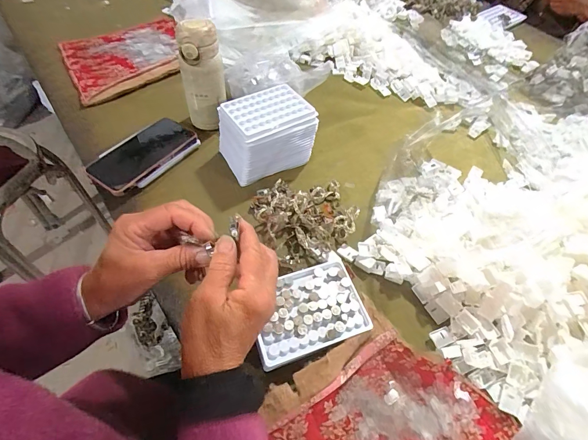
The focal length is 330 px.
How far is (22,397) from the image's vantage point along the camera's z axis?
0.870 feet

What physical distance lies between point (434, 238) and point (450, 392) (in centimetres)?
19.2

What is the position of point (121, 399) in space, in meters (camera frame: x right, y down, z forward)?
(-0.249, 0.259, 0.494)

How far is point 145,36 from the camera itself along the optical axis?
76.6cm

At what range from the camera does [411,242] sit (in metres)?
0.472

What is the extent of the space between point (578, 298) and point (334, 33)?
27.49 inches

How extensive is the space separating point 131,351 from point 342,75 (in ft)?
2.793

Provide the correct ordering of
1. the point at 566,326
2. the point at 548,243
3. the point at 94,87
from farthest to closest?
the point at 94,87 → the point at 548,243 → the point at 566,326

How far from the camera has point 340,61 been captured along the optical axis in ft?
2.543

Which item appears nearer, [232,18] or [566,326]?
[566,326]

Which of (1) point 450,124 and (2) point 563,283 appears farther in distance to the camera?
(1) point 450,124

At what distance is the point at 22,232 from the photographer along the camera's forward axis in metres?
1.350

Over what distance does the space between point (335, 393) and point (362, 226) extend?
24.0 cm

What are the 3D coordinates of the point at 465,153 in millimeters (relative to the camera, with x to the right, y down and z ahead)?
(332, -129, 639)

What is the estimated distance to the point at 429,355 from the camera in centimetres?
38.5

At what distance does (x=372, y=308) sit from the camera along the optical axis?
0.429 metres

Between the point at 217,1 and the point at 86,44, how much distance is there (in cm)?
33.7

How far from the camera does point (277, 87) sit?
1.813ft

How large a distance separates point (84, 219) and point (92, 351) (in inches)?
27.99

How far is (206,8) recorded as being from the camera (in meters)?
0.852

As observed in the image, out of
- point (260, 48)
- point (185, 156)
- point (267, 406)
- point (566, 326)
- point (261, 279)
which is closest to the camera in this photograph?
point (261, 279)

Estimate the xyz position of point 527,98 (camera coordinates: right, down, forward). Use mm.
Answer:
(538, -280, 756)

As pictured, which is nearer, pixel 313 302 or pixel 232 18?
pixel 313 302
